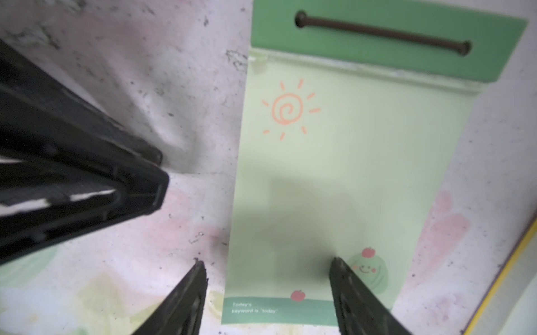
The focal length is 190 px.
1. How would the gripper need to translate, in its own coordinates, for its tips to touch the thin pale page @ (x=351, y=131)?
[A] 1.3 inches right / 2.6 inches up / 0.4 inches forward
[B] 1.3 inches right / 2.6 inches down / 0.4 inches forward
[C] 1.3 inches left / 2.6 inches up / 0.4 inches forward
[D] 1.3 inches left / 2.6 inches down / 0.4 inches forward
A
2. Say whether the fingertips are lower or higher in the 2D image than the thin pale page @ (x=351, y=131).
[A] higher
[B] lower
B
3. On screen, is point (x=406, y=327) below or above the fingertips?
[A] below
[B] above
A
